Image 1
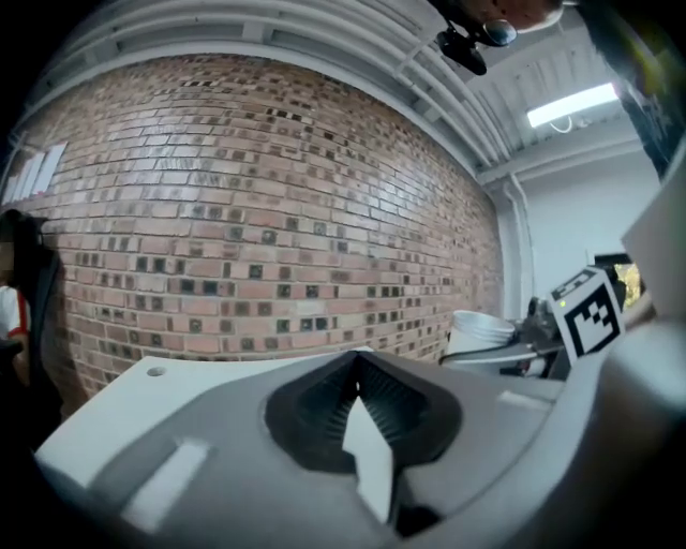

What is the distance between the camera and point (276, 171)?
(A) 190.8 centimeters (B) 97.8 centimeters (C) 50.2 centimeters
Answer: (C)
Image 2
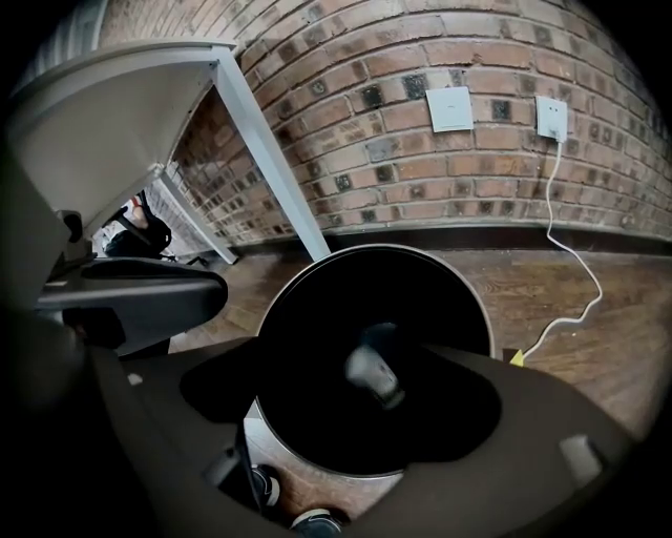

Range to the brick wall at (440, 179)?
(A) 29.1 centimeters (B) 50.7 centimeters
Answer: (A)
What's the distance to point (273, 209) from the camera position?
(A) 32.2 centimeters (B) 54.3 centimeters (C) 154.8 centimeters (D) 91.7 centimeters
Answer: (B)
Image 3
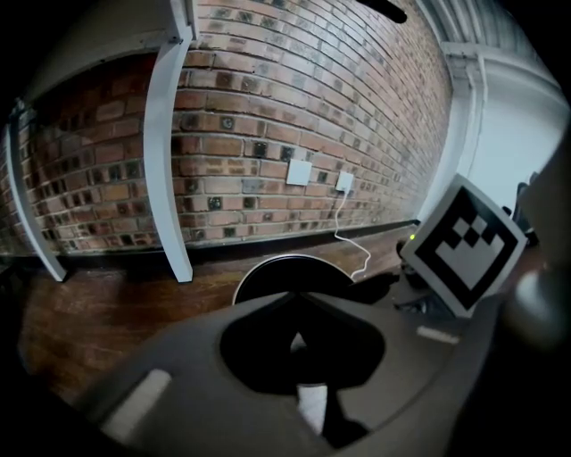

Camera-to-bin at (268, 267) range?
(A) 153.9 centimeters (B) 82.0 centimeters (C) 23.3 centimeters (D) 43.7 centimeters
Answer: (C)
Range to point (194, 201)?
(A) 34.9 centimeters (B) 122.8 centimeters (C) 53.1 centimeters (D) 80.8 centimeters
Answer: (A)
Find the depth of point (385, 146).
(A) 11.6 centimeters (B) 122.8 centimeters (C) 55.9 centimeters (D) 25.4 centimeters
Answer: (C)
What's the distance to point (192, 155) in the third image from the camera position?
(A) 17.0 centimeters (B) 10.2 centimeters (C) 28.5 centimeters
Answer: (C)
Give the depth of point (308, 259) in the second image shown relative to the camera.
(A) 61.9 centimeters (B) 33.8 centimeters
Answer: (A)
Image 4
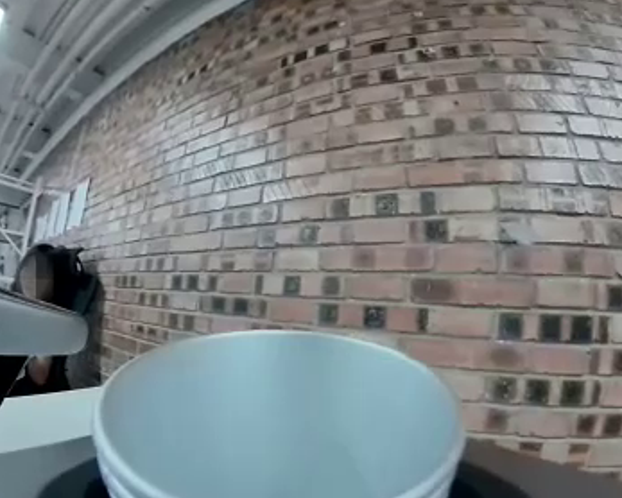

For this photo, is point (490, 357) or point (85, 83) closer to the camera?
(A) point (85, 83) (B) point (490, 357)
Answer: (B)
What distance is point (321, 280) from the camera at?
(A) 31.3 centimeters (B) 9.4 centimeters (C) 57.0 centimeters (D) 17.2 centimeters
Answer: (C)
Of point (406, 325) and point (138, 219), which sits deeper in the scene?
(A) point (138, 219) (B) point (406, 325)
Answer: (A)
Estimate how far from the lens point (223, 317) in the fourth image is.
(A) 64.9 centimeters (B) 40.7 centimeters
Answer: (A)
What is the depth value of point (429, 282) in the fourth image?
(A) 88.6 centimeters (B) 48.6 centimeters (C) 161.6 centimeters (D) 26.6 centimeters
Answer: (B)
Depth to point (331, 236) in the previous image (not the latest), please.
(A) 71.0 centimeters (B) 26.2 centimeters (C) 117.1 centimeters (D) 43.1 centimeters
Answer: (A)
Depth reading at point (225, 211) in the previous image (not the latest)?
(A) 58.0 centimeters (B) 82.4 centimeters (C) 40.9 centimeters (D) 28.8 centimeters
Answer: (C)
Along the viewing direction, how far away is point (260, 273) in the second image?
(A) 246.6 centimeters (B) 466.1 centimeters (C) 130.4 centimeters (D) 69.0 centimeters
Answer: (D)
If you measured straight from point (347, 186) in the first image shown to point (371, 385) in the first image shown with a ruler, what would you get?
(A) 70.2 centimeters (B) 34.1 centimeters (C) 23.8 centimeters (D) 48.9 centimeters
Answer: (A)
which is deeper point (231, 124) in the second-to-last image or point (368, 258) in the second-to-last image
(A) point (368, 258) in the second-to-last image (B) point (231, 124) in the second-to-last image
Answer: (A)
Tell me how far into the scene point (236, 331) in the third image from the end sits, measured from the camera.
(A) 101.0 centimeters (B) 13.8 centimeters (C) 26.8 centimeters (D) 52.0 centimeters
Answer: (D)
